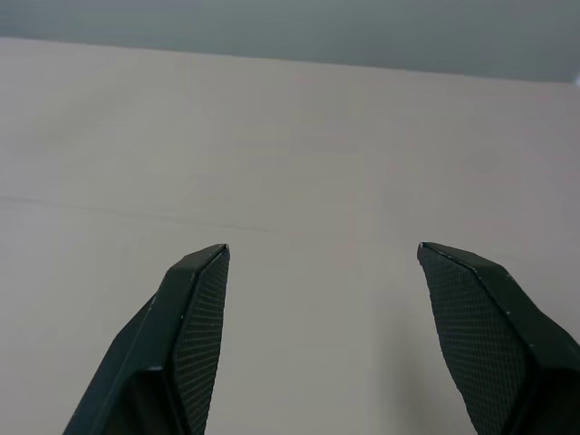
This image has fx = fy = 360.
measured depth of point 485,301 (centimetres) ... 6.9
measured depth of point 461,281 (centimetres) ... 7.8
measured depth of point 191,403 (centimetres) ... 6.5
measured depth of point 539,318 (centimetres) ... 6.3
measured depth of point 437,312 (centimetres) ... 9.2
